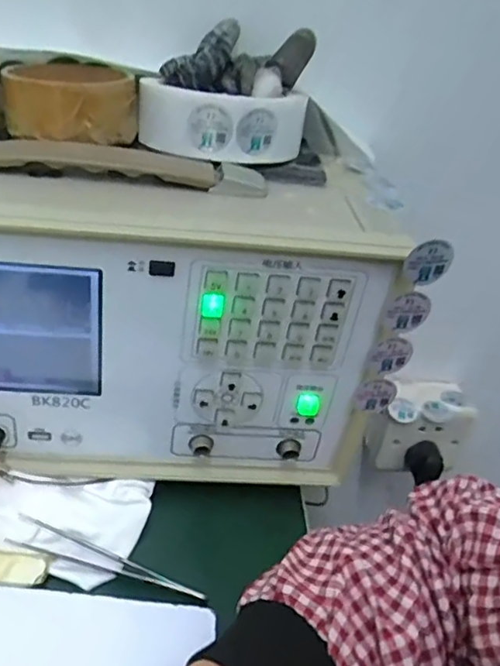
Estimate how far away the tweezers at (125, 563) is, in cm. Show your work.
Opposite edges: (19, 541), (203, 602)
True span across the view ≈ 11.6 cm
Apparent span = √((203 - 19)² + (602 - 541)²) = 194 px
Focal length ≈ 600 px
Distance from the camera = focal length × true span / apparent span = 600 × 11.6 / 194 = 35.9 cm
